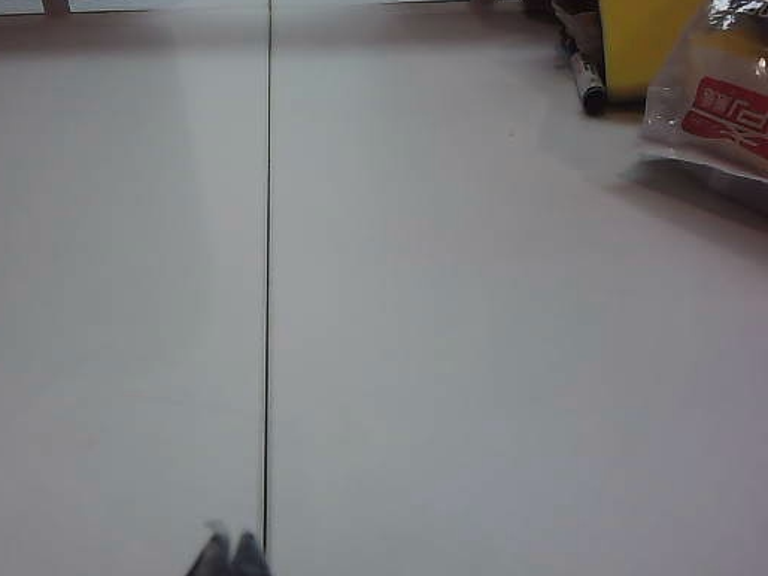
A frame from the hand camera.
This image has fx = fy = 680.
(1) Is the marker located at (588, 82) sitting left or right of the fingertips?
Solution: right
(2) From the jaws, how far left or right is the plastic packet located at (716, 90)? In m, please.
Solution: right by 0.214
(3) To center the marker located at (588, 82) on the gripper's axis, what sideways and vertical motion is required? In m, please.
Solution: right by 0.195, then down by 0.047
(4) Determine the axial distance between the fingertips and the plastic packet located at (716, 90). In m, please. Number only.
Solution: 0.285
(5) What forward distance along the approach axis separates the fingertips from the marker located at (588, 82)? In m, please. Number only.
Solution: 0.400
